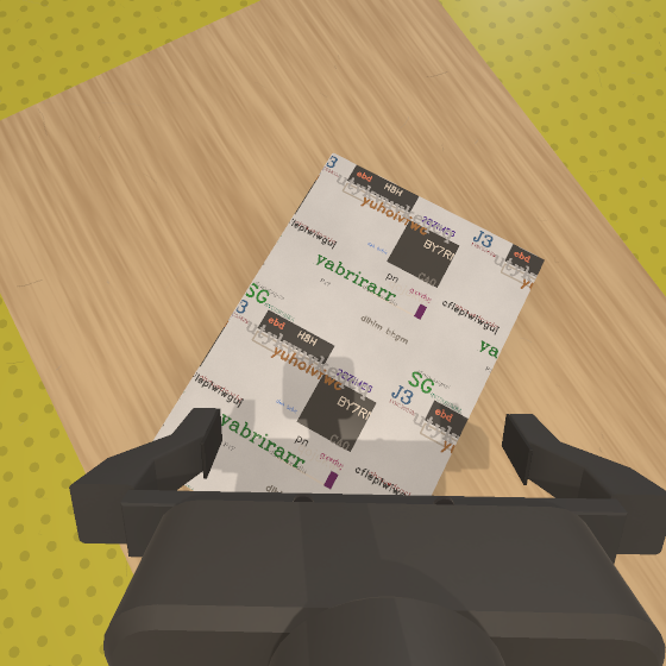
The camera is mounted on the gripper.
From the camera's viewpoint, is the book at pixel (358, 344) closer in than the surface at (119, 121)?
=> yep
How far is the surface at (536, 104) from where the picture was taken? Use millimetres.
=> 367 millimetres
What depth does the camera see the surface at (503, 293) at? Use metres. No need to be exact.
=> 0.31 metres
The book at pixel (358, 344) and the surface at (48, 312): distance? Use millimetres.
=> 202 millimetres
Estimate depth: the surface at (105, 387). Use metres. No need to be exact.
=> 0.31 metres
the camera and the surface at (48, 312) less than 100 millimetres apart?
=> nope
